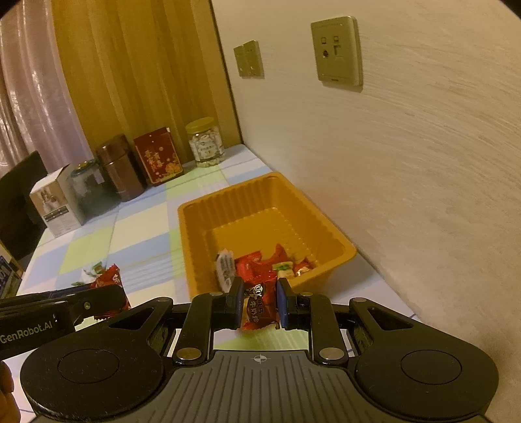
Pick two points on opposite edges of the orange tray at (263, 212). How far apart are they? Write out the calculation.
Physical span ~ 23.3 cm
Edge pixels: (182, 244), (335, 226)
Apparent span = sqrt((335 - 182)**2 + (244 - 226)**2) = 154 px
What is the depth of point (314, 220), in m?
0.364
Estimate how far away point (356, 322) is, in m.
0.077
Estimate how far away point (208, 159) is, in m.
0.716
